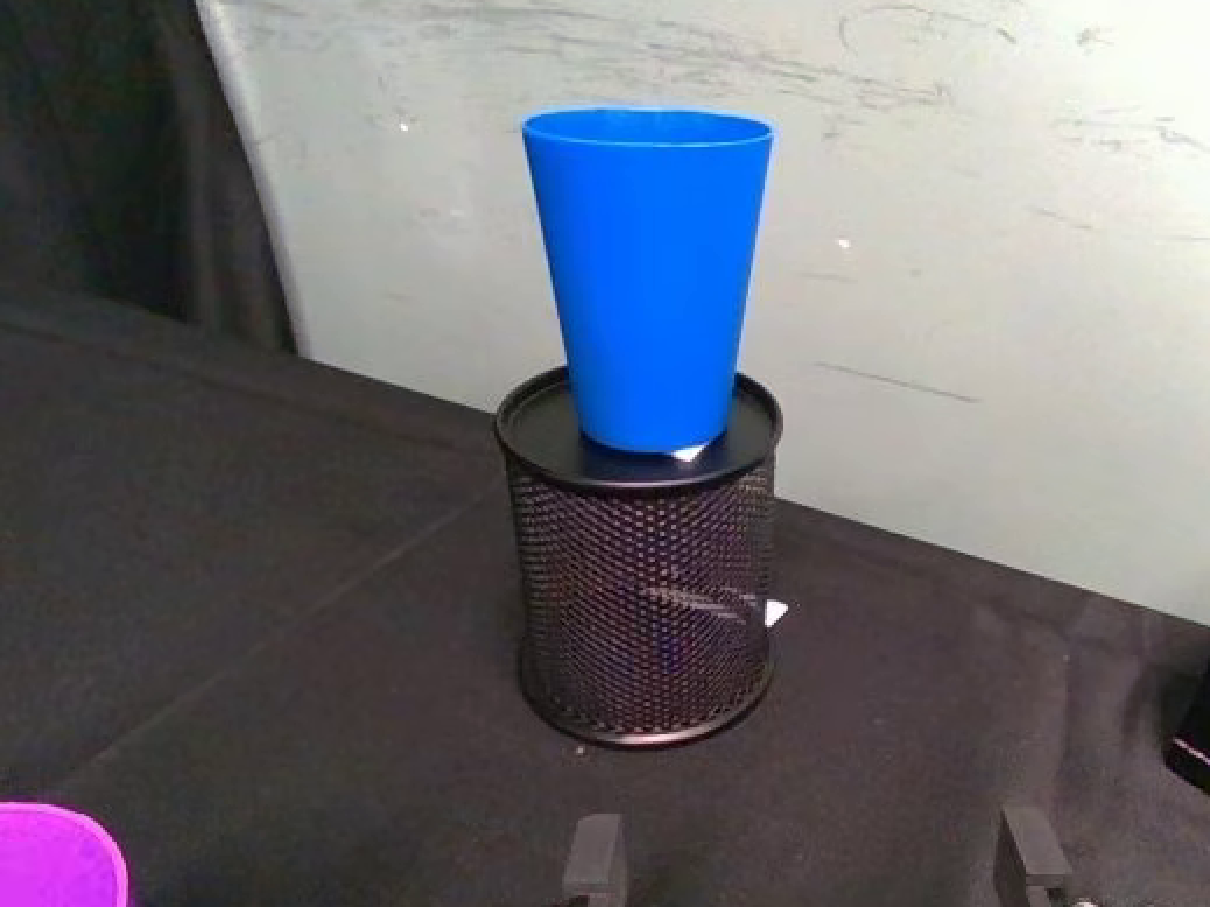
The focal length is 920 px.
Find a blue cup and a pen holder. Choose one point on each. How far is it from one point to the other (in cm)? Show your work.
Blue cup: pixel (646, 269), depth: about 21.9 cm
Pen holder: pixel (646, 579), depth: about 25.3 cm
Offset in the image plane: about 7.5 cm
Depth offset = 25.3 - 21.9 = 3.4 cm
Total distance = sqrt(offset in the image plane^2 + depth offset^2) = sqrt(7.5^2 + 3.4^2) = 8.2 cm
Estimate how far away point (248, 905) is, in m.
0.238
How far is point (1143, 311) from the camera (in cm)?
55.3
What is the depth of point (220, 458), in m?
0.431
